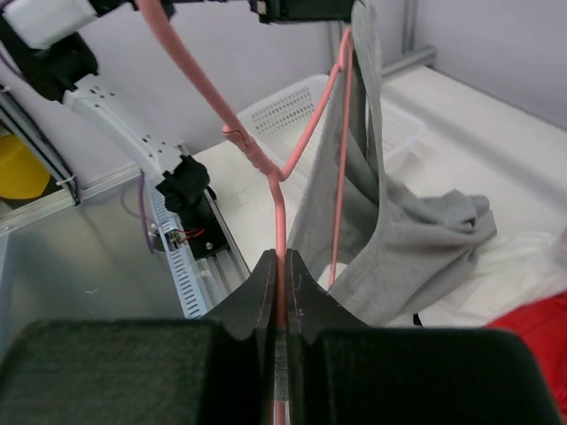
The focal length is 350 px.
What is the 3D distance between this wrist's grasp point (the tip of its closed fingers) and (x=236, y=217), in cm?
57.2

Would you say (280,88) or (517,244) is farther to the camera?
(280,88)

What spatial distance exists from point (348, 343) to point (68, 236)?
35.03 inches

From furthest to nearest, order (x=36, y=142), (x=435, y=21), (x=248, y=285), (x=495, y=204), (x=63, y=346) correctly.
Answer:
1. (x=435, y=21)
2. (x=36, y=142)
3. (x=495, y=204)
4. (x=248, y=285)
5. (x=63, y=346)

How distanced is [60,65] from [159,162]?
0.19 meters

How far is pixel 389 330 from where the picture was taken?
0.03 meters

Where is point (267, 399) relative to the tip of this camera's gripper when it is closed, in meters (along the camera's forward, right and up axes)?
(-0.081, -0.002, -0.019)

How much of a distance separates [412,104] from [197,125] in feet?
1.83

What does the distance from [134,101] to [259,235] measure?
1.486ft

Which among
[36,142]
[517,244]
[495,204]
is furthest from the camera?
[36,142]

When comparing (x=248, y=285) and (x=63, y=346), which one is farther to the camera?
(x=248, y=285)

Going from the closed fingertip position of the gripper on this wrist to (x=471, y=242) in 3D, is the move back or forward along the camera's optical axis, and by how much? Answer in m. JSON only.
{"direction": "forward", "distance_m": 0.326}

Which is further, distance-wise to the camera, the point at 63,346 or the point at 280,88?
the point at 280,88

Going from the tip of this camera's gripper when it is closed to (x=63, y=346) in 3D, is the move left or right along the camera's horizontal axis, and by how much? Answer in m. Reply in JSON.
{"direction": "left", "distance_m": 0.020}

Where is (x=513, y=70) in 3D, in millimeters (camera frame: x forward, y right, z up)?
(793, 530, 340)

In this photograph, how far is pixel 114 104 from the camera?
0.55 metres

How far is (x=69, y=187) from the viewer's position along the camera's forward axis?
0.83m

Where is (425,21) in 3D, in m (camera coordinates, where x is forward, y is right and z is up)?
(0.957, 0.395, 0.547)

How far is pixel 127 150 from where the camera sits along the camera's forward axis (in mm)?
574

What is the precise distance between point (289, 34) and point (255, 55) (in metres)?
0.10

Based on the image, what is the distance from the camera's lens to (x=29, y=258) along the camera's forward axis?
0.75 metres

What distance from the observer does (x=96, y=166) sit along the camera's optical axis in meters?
0.86

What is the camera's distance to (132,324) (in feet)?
0.11

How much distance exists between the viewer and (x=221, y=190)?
2.553 feet

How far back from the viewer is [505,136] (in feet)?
2.41

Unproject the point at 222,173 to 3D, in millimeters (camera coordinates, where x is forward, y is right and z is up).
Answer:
(821, -147, 104)

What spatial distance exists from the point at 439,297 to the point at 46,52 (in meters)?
0.64
